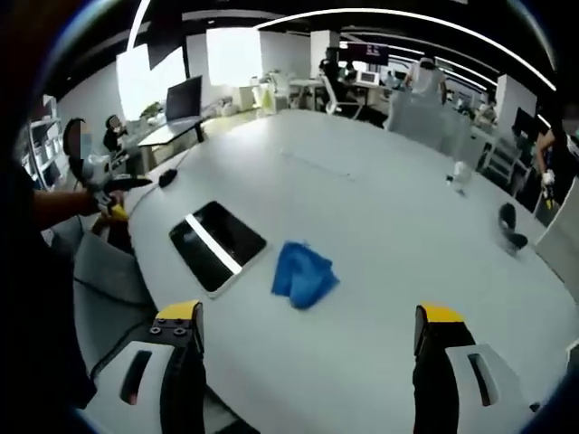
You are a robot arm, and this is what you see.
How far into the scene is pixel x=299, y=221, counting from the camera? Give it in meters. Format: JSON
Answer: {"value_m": 0.42}
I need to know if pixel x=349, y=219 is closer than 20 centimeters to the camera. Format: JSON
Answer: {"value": false}
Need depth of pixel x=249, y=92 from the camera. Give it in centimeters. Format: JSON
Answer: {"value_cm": 409}
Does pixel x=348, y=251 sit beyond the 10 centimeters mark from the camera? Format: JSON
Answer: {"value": true}
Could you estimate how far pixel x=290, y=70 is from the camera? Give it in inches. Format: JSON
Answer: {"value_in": 185}
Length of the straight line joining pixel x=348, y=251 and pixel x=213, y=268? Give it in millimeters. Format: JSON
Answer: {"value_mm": 266}
